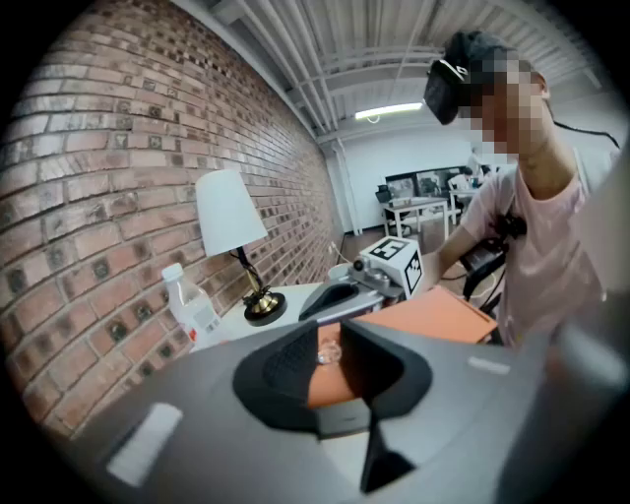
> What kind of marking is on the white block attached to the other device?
It has a black-and-white square pattern that looks like a tracking marker.
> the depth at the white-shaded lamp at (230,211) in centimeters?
Approx. 26 cm
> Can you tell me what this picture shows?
A wide-angle view past dark gripper jaws shows a person in a pink shirt and headgear at a table with a lamp and a plastic bottle, beside a brick wall.
